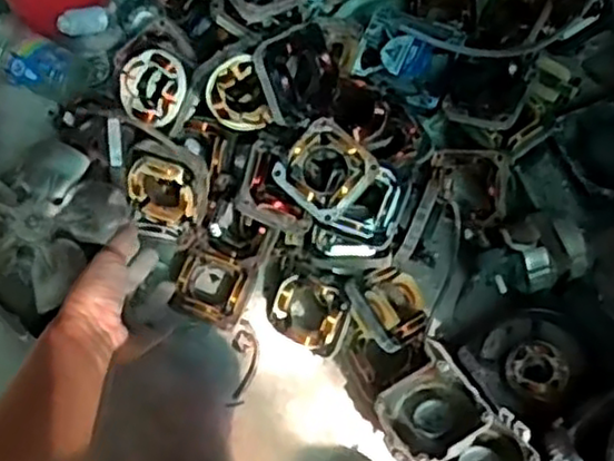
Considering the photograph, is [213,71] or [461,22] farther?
[461,22]

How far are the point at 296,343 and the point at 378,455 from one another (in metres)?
0.142

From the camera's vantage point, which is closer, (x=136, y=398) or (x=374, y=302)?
(x=374, y=302)

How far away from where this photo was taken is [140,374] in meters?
0.832

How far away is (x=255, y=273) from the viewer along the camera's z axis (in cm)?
81.2

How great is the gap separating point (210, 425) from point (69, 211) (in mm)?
266

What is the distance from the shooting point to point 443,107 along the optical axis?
2.745 ft

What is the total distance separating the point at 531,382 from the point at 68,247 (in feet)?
1.582

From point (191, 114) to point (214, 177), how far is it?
7.0cm

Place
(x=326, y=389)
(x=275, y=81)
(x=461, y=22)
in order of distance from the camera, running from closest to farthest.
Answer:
(x=275, y=81) < (x=326, y=389) < (x=461, y=22)

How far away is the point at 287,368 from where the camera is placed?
0.809 meters

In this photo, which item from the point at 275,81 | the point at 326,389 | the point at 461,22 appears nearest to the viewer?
the point at 275,81

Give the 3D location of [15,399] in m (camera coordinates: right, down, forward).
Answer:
(-0.170, 0.098, 0.440)

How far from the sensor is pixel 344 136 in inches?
29.37

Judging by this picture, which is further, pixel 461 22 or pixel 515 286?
pixel 461 22

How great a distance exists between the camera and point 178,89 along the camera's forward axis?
776 millimetres

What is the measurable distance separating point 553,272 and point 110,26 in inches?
23.26

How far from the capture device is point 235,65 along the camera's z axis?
2.420ft

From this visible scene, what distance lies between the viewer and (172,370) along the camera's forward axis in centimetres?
82.6

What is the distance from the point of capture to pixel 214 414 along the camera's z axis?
794mm

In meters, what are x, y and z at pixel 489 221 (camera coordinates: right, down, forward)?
(0.195, -0.010, 0.825)

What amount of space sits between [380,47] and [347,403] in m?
0.399

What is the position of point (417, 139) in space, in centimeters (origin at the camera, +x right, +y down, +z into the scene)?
(11.7, -9.6, 82.0)
